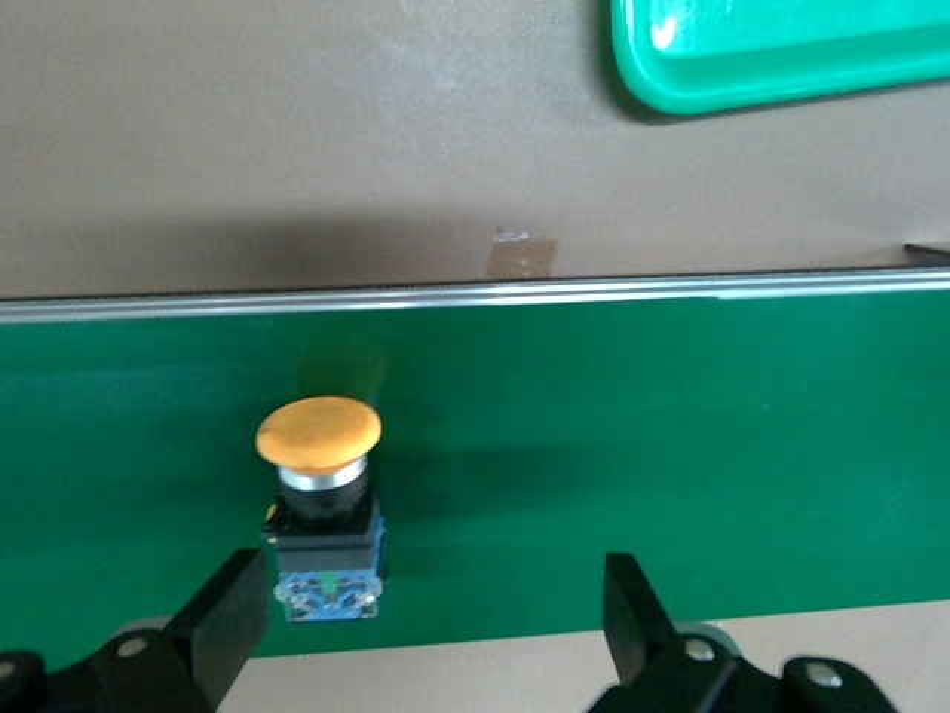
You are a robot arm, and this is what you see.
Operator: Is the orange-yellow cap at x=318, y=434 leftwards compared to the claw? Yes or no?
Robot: yes
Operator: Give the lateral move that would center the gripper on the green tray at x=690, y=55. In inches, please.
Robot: right by 3.9 in
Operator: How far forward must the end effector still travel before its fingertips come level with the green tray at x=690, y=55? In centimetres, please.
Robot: 9.1 cm
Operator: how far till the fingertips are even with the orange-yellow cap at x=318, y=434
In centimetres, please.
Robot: 2.8 cm
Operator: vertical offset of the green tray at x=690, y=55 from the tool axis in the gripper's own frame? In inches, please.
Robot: up by 6.9 in
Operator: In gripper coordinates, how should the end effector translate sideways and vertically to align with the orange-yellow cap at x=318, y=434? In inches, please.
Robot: left by 1.6 in, then up by 1.3 in
